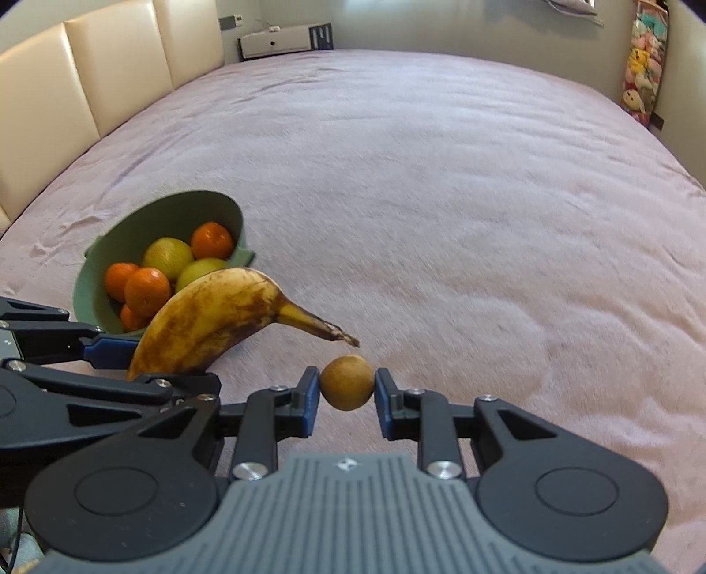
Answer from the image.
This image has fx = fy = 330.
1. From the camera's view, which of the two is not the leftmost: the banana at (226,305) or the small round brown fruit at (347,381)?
the small round brown fruit
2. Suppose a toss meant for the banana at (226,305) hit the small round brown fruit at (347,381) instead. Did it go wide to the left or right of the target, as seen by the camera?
right
